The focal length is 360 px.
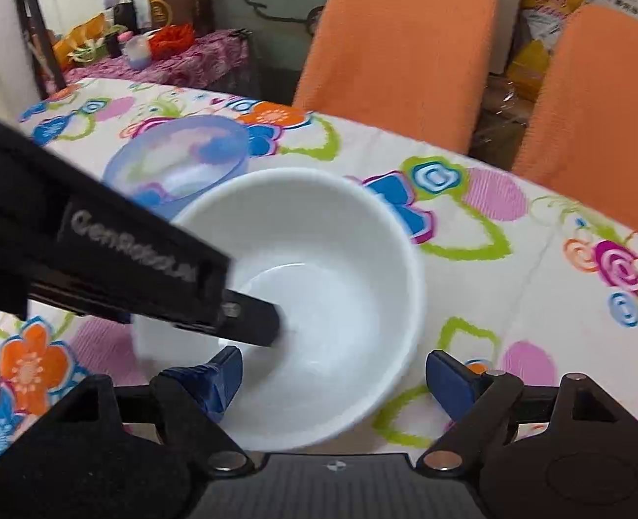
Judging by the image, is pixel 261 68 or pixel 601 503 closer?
pixel 601 503

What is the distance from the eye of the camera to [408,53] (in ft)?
1.92

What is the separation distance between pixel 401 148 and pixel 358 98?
48.1 cm

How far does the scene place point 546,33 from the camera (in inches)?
26.10

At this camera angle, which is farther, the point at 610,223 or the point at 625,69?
the point at 625,69

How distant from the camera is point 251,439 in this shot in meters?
0.12

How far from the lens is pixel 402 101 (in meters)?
0.64

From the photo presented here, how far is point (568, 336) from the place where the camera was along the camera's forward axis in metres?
0.17

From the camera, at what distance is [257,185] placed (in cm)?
15.1

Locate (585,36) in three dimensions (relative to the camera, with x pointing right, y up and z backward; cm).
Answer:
(44.7, 38.5, -41.5)

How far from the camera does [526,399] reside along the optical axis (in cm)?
7.9

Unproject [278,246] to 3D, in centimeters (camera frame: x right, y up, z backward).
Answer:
(-1.8, 0.6, -16.1)

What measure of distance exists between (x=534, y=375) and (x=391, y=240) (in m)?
0.11

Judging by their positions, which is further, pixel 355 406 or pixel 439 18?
pixel 439 18

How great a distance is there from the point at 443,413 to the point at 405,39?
0.64 meters

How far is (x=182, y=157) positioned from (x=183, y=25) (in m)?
1.28

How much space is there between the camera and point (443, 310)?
0.607 feet
